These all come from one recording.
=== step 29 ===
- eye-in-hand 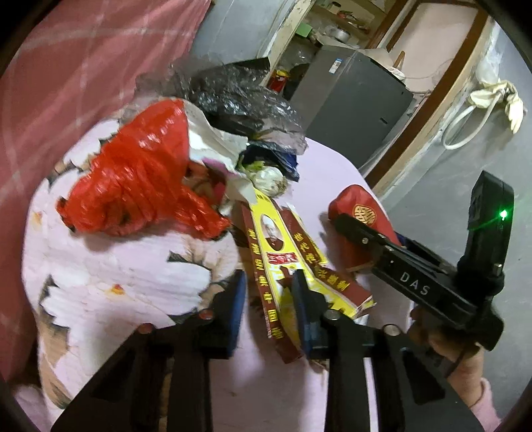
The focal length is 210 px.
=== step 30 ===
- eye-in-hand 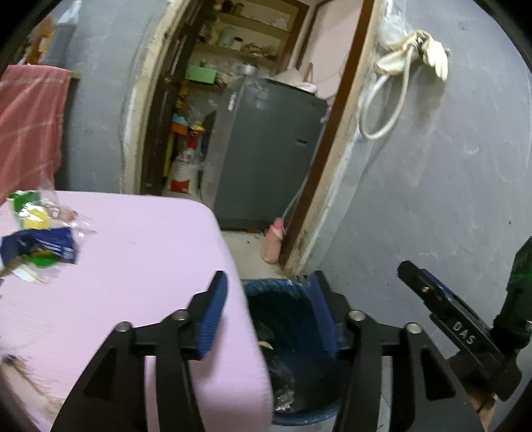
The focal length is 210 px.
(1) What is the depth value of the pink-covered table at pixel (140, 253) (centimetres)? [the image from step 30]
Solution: The estimated depth of the pink-covered table at pixel (140, 253) from the camera is 18.5 cm.
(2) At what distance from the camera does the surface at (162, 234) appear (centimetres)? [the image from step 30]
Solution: The surface at (162, 234) has a depth from the camera of 22.4 cm.
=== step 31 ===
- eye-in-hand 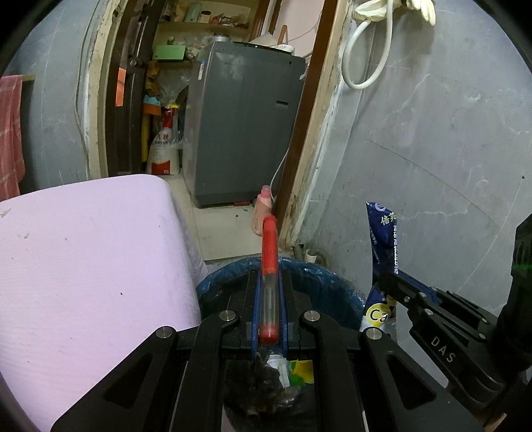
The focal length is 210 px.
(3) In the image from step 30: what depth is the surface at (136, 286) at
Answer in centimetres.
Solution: The camera sees the surface at (136, 286) at a depth of 14.8 cm.
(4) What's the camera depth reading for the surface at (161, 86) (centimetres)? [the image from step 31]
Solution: Measured from the camera, the surface at (161, 86) is 113.9 cm away.
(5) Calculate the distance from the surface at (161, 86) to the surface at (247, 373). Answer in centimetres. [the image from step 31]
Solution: A straight line from the surface at (161, 86) to the surface at (247, 373) would be 174.9 cm long.
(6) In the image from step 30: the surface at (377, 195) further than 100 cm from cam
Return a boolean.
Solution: False
